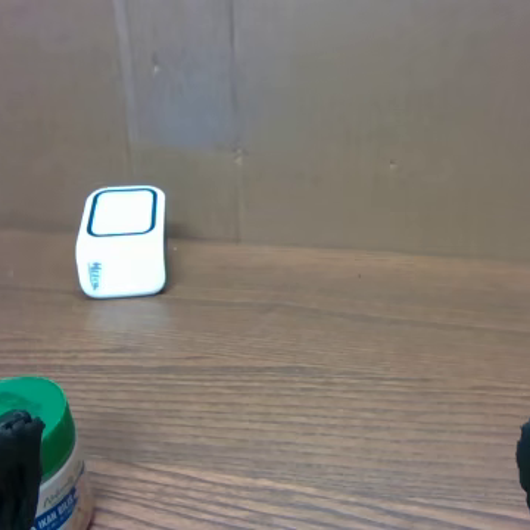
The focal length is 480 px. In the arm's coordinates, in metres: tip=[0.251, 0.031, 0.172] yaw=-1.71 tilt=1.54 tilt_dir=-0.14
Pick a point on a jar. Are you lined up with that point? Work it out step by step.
Jar: at (33, 395)
Spot straight below the gripper: below the image
Gap right in the image ~ -0.139 m
Gap up in the image ~ 0.127 m
Image right, in the arm's axes = (cos(yaw), sin(yaw)) = (cos(-1.71), sin(-1.71)) = (-0.139, -0.990)
Image up, in the arm's axes = (-sin(yaw), cos(yaw)) = (0.990, -0.139)
Move = gap right * image right + gap up * image up = -0.139 * (-0.139, -0.990) + 0.127 * (0.990, -0.139) = (0.145, 0.120) m
New position = tip + move = (0.251, 0.031) + (0.145, 0.120) = (0.396, 0.151) m
Length of the move = sqrt(0.145**2 + 0.120**2) = 0.188 m
Lined up (within 0.02 m)? 0.188 >= 0.02, so no
